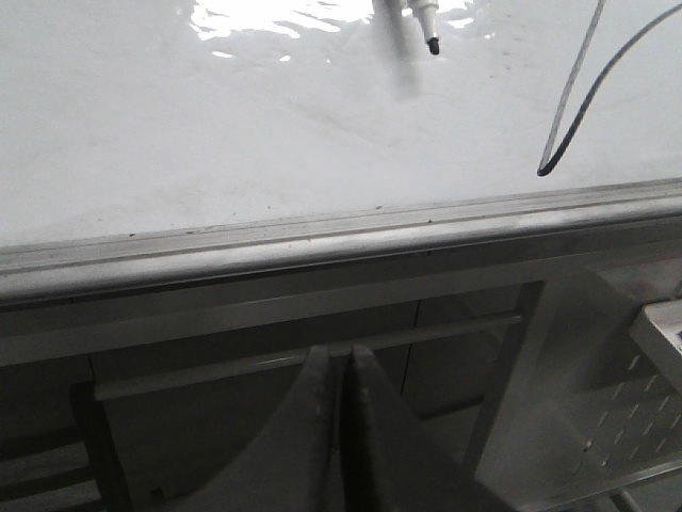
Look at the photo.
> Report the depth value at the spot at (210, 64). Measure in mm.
224 millimeters
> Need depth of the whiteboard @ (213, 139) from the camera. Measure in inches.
8.7 inches
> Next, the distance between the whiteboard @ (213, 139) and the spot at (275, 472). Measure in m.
0.174 meters
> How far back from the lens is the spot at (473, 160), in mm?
252 millimeters
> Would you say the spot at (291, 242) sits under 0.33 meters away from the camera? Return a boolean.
true
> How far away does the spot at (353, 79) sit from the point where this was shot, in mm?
240 millimeters
